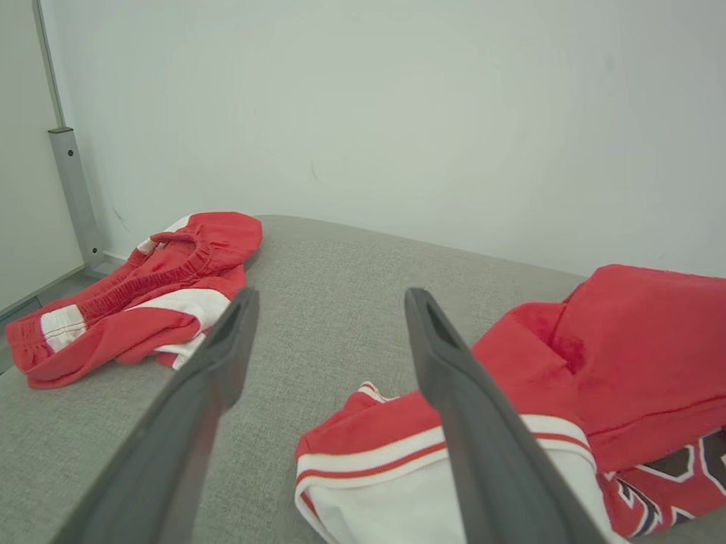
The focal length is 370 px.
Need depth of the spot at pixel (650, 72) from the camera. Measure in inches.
It's about 19.3 in away.
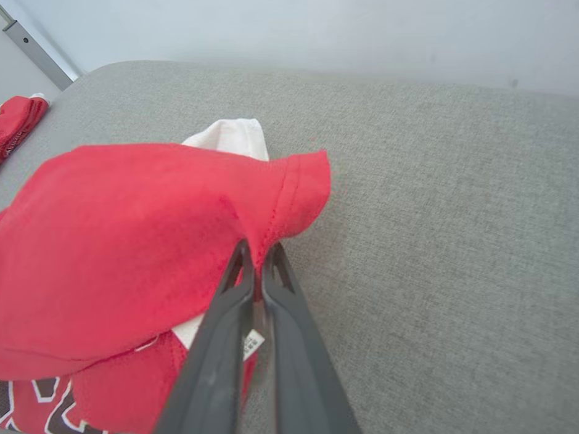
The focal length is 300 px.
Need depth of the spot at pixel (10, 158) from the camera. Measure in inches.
It's about 13.6 in away.
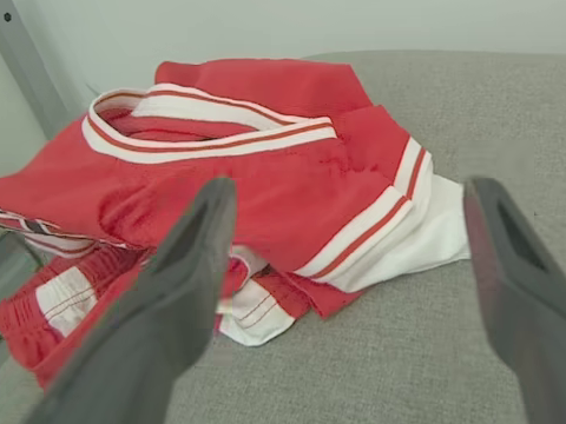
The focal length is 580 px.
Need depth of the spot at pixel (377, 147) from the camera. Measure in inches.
It's about 12.5 in away.
